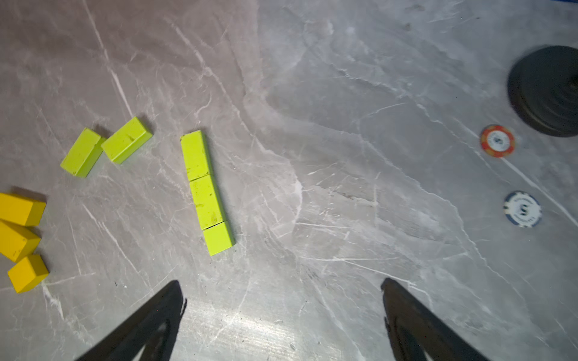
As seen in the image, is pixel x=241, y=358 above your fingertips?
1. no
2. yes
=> 1. no
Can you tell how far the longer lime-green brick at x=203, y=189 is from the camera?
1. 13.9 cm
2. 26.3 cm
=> 2. 26.3 cm
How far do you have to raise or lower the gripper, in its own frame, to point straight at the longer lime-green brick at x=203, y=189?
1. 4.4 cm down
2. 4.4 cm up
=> 1. 4.4 cm down
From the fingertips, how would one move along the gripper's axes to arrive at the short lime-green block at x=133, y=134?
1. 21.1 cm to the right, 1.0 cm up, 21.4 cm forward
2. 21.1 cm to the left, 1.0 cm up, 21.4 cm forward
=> 2. 21.1 cm to the left, 1.0 cm up, 21.4 cm forward
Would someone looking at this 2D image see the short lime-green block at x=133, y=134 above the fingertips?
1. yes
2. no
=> 1. yes
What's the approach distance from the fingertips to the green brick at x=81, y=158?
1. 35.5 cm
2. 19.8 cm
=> 2. 19.8 cm
